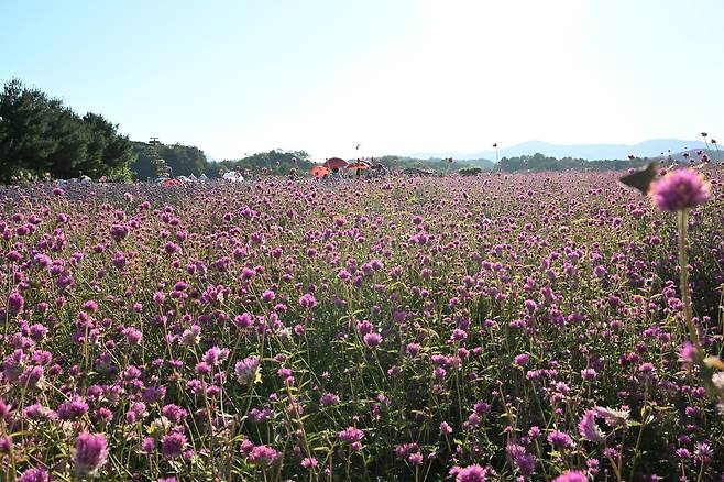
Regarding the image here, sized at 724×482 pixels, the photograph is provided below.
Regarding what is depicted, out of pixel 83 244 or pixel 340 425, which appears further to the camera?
pixel 83 244

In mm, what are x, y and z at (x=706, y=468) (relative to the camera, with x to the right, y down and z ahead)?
(1429, 942, 2275)

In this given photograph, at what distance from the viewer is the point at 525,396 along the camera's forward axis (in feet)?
8.82

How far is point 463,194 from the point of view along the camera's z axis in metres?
8.94

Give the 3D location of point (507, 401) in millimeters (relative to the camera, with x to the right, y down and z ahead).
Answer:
(773, 849, 2912)

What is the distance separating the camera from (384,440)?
8.79 feet

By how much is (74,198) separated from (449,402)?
8734 millimetres

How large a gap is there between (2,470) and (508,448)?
6.03 ft

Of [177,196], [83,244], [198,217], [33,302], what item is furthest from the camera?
[177,196]

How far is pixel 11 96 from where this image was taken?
26.6 metres

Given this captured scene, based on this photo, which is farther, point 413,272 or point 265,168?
point 265,168

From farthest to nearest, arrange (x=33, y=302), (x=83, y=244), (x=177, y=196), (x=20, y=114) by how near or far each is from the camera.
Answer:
(x=20, y=114) → (x=177, y=196) → (x=83, y=244) → (x=33, y=302)

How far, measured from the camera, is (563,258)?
4.69 meters

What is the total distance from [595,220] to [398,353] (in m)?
3.58

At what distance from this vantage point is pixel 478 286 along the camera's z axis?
12.6 ft

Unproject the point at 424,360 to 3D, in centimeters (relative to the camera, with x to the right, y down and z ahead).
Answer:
(36, 68, 314)

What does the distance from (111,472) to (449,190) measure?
8.99 m

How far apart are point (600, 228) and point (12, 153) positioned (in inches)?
1105

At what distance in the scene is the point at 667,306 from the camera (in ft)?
12.7

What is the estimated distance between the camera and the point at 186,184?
13.3m

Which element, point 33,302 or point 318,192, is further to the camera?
point 318,192

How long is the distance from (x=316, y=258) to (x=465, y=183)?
8.21m

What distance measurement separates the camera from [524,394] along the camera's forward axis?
2.87m
